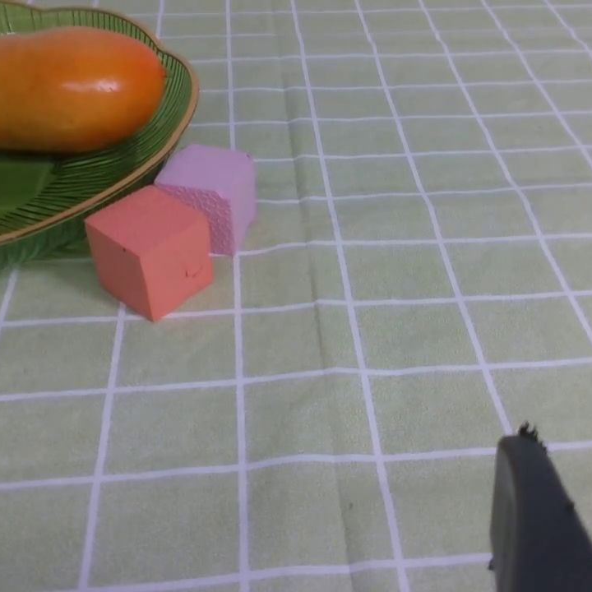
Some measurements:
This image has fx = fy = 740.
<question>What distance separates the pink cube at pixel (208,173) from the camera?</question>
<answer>It's 34.7 cm away.</answer>
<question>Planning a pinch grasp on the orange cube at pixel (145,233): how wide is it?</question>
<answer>It measures about 5.6 cm.</answer>
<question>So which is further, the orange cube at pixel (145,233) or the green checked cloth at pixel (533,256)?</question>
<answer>The green checked cloth is further.</answer>
